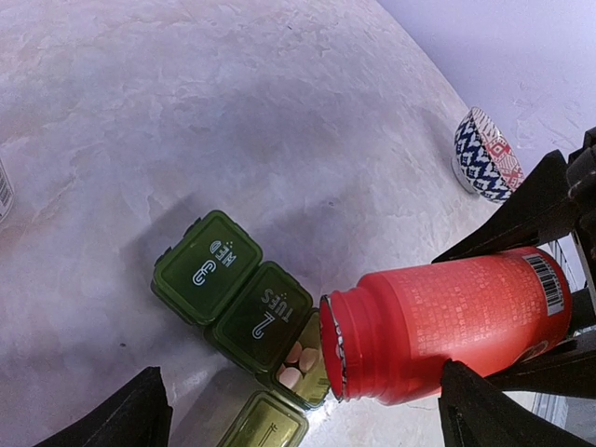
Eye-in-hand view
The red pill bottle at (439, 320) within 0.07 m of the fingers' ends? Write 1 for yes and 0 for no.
1
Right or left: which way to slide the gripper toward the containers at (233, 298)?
left
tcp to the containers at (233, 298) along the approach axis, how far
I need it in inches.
~1.3 in
